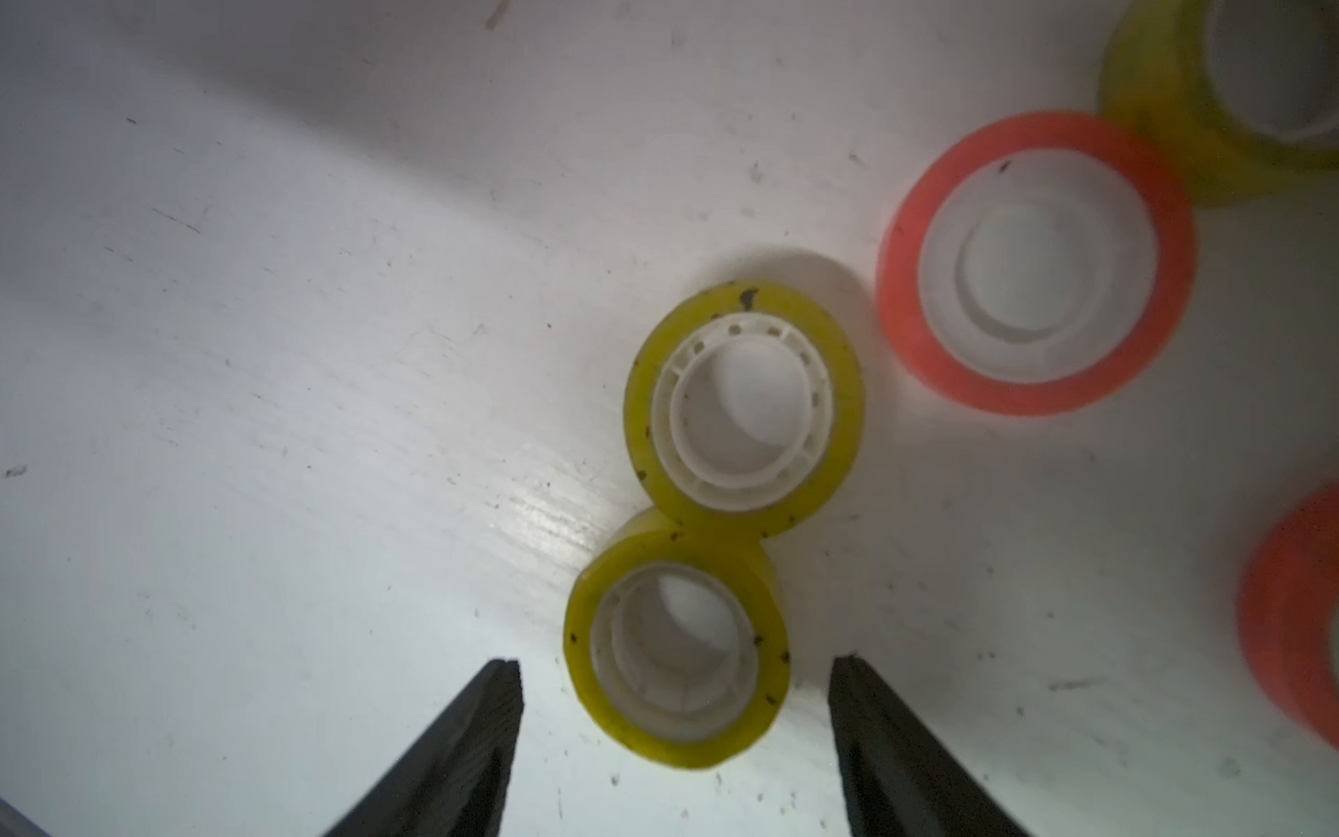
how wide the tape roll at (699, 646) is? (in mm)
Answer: 45 mm
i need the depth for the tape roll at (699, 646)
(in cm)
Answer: 11.4 cm
